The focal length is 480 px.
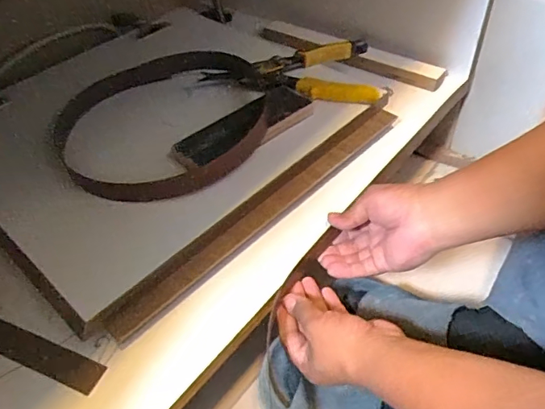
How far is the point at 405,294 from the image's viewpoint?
1.762ft

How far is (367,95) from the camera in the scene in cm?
62.2

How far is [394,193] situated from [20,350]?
385mm

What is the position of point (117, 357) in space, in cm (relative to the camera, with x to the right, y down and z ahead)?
(-14.3, 14.1, 44.3)

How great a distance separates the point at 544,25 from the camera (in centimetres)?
64.9

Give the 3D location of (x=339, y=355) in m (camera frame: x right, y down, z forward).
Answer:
(0.058, 0.131, 0.416)

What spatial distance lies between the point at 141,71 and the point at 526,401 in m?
0.60

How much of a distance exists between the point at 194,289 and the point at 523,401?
0.30 m

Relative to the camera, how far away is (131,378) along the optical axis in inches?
17.58

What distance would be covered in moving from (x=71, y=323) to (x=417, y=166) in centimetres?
59.8

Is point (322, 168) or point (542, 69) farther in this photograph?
point (542, 69)

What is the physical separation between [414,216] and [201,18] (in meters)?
0.54

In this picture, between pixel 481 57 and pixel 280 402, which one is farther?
pixel 481 57

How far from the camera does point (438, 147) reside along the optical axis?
32.52 inches

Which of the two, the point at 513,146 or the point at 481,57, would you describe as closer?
the point at 513,146

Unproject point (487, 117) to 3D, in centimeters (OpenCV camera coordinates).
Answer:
(33.9, -13.8, 76.0)

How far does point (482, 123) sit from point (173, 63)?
0.49 metres

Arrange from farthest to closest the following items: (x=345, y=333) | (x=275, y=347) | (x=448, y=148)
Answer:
(x=448, y=148) → (x=275, y=347) → (x=345, y=333)

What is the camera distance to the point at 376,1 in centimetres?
69.9

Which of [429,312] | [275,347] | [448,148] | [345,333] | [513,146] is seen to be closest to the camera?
[513,146]

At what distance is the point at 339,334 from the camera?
1.392ft

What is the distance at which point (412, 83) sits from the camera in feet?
2.40

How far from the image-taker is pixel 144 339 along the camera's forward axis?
0.46 meters
